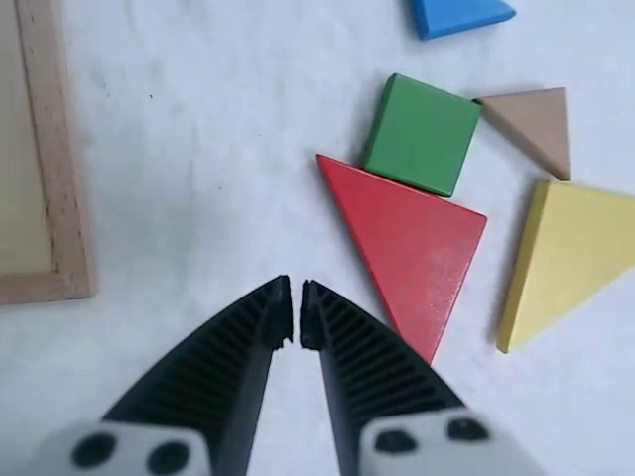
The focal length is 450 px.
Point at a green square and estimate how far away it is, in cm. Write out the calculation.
Position in the image: (422, 134)
Endpoints: (403, 184), (436, 88)
Size in pixels = √((436 − 403)² + (184 − 88)²) = 102 px
Physical size ≈ 3.6 cm
Depth = focal length × physical size / size in pixels = 450 × 3.6 / 102 = 15.9 cm
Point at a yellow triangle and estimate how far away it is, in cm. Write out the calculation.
Position in the image: (566, 249)
Endpoints: (514, 261), (606, 284)
Size in pixels = √((606 − 514)² + (284 − 261)²) = 95 px
Physical size ≈ 3.6 cm
Depth = focal length × physical size / size in pixels = 450 × 3.6 / 95 = 17.1 cm
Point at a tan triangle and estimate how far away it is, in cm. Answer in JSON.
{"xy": [536, 119], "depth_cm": 16.7}
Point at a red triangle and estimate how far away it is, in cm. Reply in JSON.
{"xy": [412, 243], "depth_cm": 16.5}
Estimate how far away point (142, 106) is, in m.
0.161
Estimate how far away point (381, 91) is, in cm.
16.9
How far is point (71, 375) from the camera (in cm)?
16.8
